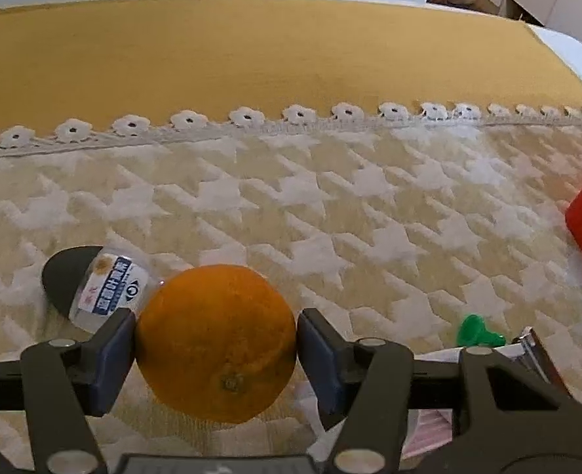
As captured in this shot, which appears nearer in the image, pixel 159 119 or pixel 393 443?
pixel 393 443

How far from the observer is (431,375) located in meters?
0.10

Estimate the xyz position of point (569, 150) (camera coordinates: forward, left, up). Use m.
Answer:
(0.359, -0.236, 0.066)

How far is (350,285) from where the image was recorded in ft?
0.78

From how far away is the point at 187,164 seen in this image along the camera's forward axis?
0.26 metres

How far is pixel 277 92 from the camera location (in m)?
0.32

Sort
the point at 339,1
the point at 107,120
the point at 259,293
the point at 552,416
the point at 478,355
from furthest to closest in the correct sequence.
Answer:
the point at 339,1 → the point at 107,120 → the point at 259,293 → the point at 478,355 → the point at 552,416

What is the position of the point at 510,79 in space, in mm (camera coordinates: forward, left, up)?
(408, -209, 139)

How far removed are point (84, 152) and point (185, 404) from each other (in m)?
0.17

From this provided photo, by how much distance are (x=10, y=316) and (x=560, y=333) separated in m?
0.28

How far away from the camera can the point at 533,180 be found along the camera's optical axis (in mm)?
321

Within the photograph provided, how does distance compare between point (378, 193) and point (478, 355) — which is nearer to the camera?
point (478, 355)

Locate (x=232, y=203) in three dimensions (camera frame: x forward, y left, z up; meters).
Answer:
(0.251, 0.030, 0.017)

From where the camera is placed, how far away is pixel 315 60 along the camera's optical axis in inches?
13.85

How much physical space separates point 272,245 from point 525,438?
18.5 cm

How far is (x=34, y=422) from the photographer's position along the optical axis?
2.59 inches

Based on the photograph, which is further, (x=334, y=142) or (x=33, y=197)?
(x=334, y=142)

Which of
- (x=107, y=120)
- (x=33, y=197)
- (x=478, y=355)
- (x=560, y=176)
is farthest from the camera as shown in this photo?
(x=560, y=176)

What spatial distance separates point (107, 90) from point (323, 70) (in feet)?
0.51

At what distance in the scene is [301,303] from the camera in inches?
8.86

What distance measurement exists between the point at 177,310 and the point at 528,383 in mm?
93

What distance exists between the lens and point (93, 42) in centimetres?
31.7

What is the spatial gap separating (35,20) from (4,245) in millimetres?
223
